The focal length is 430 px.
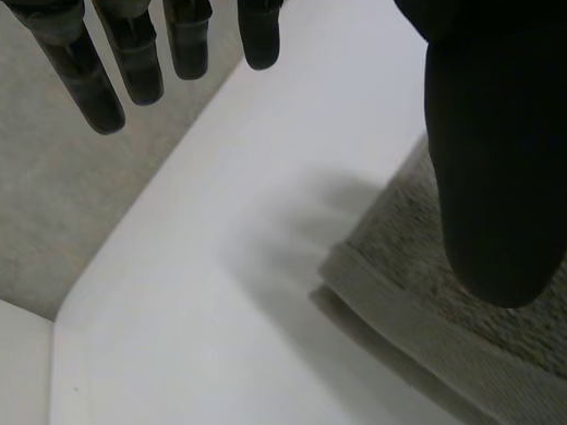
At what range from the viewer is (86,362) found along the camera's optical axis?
392 millimetres

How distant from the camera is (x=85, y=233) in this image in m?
0.561

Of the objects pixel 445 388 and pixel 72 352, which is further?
pixel 72 352

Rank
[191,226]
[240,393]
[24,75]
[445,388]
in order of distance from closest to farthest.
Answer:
[445,388] < [240,393] < [191,226] < [24,75]

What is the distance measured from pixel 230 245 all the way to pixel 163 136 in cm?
30.8

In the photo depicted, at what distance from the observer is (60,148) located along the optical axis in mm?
520

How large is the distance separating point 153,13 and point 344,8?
24.3cm

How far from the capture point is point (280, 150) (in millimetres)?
349

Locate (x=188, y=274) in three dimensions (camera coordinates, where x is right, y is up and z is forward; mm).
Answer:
(-75, -49, 335)

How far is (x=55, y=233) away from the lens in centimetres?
54.4

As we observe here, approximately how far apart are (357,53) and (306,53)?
91mm

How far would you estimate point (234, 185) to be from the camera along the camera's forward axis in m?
0.371

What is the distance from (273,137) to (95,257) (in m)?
0.337

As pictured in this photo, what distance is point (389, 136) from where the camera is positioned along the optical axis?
259 millimetres

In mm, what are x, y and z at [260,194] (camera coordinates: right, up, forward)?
(-18, 14, 331)

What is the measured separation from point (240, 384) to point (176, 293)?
5.15 inches

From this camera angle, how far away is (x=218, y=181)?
0.403m

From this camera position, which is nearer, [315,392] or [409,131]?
[315,392]

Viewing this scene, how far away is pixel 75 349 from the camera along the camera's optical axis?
1.419 feet

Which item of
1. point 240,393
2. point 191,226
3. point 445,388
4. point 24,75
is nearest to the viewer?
point 445,388

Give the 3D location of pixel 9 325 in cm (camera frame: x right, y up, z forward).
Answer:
(-32.0, -13.2, 48.3)

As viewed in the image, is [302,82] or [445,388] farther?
[302,82]

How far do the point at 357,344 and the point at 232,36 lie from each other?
1.631ft
